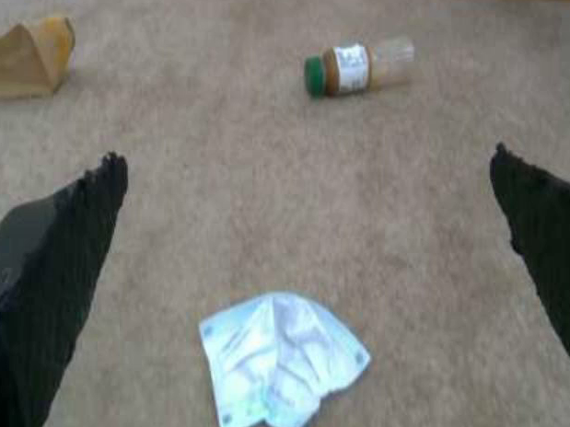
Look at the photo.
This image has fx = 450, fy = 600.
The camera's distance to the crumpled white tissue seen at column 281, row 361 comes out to 37 centimetres.
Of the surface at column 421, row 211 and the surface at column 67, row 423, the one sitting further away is the surface at column 421, row 211.
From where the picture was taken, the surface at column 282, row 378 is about 37 centimetres away.
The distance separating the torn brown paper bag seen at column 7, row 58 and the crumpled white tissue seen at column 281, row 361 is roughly 52 centimetres.
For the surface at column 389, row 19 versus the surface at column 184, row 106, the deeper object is the surface at column 389, row 19.
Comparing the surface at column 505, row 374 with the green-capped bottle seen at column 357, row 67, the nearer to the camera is the surface at column 505, row 374.
